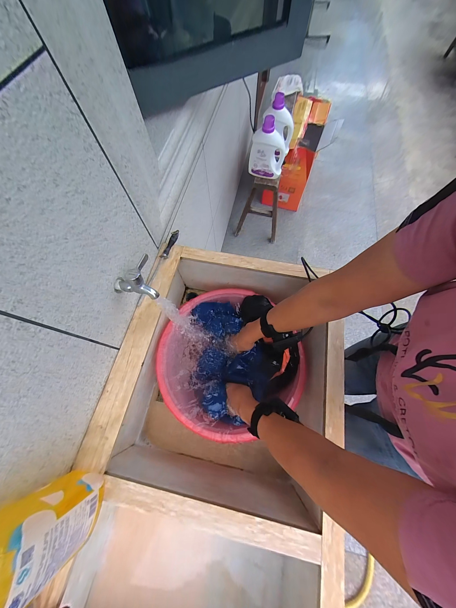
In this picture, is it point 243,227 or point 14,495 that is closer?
point 14,495

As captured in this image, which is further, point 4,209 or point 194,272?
point 194,272

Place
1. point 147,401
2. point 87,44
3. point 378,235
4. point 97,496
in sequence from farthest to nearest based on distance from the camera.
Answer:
point 378,235
point 147,401
point 97,496
point 87,44

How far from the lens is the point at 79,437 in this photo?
0.415 metres

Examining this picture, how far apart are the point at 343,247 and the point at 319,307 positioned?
1437 mm

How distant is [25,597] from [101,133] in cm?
62.8

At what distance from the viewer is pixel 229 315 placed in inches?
23.49

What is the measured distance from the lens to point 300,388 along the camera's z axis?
1.761 feet

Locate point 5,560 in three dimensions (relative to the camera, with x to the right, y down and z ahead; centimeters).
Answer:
(-24.6, 28.3, 22.4)

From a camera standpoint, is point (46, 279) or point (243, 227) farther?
point (243, 227)

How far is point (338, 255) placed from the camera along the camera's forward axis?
1507 mm

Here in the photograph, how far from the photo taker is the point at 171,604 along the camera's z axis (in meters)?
0.519

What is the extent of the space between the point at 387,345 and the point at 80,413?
0.634 m

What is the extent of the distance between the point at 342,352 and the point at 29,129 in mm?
648

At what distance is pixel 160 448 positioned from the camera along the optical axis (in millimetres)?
580

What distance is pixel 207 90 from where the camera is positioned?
1.991 ft

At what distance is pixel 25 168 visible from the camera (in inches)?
9.54

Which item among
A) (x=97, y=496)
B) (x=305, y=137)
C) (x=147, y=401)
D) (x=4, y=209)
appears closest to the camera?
(x=4, y=209)

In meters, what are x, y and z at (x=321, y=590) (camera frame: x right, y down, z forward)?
(0.153, 0.469, 0.332)

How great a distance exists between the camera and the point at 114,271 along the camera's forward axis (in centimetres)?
42.8

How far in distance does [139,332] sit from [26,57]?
444mm

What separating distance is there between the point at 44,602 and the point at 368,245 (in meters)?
2.046

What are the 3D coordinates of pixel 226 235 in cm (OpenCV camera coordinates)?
(-0.8, -54.7, 162.2)
